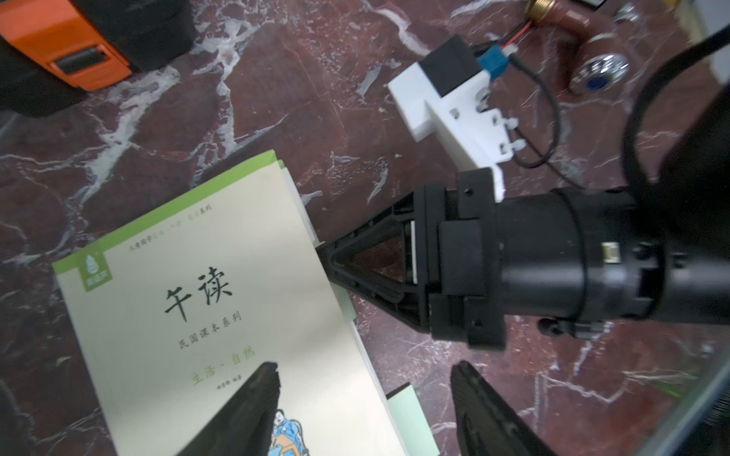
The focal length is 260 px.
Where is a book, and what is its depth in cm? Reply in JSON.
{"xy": [199, 295], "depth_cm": 16.1}
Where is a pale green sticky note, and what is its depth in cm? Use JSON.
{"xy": [404, 404], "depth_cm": 18.9}
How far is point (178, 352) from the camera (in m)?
0.160
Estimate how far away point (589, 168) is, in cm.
24.3
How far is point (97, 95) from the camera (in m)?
0.188
